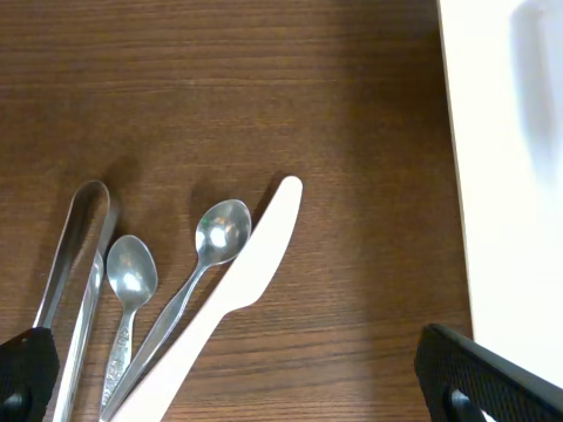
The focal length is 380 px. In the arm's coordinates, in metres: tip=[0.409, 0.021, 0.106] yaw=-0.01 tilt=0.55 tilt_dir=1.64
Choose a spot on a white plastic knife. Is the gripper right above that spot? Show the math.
White plastic knife: pixel (244, 276)
Where the gripper would land: (246, 293)
Error right in the picture ~ -0.001 m
Error up in the picture ~ 0.009 m
Picture right, in the arm's axes = (cos(yaw), sin(yaw)) = (cos(-0.01), sin(-0.01)) = (1.000, -0.010)
Picture up, in the arm's axes = (-sin(yaw), cos(yaw)) = (0.010, 1.000)
Move = error right * picture right + error up * picture up = -0.001 * (1.000, -0.010) + 0.009 * (0.010, 1.000) = (-0.001, 0.009) m
Target = tip + move = (0.409, 0.021) + (-0.001, 0.009) = (0.408, 0.030) m
Distance to move = sqrt((-0.001)**2 + 0.009**2) = 0.009 m
Lined up (within 0.02 m)? 0.009 < 0.02, so yes
